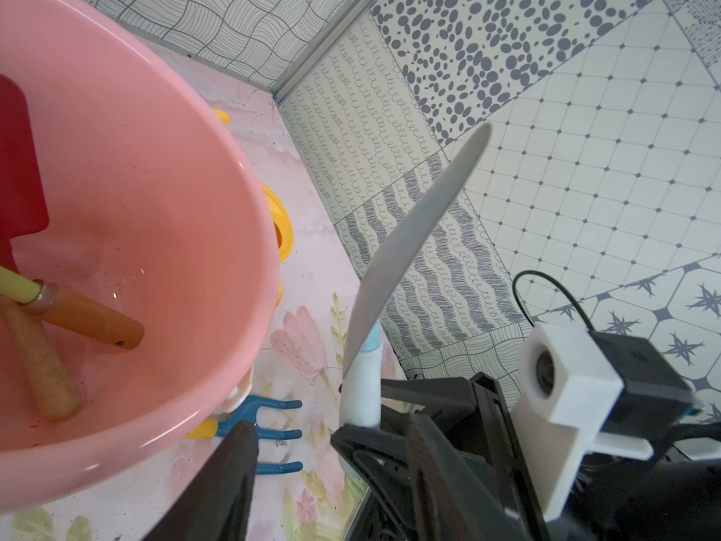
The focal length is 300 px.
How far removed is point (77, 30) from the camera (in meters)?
0.148

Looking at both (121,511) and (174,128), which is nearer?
(174,128)

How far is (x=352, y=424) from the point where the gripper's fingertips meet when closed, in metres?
0.079

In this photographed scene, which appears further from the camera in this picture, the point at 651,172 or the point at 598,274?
the point at 598,274

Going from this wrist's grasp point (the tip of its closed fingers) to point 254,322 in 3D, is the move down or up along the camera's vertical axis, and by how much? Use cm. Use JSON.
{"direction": "up", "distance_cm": 2.2}

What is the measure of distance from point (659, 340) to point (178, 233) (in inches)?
28.59

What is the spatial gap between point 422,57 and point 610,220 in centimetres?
44.1

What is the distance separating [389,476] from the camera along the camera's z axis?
0.579ft

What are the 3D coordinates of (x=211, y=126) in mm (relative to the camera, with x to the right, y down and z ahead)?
(-102, -92, 196)

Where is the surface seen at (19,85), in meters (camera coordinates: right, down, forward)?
(-0.194, -0.098, 0.152)

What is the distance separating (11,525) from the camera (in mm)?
174

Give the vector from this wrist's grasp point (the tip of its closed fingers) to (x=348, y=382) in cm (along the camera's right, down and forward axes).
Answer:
(0.2, 0.7, 6.6)

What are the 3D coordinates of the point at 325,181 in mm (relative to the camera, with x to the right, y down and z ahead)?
(-92, -212, 758)

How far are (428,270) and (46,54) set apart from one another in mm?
637

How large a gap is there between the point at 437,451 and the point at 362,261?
67.8cm

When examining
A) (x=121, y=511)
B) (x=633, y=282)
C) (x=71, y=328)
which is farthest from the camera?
(x=633, y=282)

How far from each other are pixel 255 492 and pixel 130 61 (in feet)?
1.189

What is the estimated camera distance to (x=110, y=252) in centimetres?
25.2

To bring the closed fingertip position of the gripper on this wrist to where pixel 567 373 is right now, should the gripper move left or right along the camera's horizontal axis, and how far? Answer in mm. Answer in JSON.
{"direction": "right", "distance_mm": 89}

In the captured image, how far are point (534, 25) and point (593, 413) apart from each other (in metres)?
0.634

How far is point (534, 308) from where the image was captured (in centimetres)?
61.9

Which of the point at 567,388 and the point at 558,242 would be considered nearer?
the point at 567,388

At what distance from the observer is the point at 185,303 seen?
229 mm

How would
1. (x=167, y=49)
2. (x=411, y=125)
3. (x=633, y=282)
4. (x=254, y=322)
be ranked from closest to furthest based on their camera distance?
(x=254, y=322) → (x=167, y=49) → (x=633, y=282) → (x=411, y=125)

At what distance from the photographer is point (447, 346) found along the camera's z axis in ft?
2.312

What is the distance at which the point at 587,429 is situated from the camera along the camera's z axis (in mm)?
135

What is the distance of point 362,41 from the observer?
0.657m
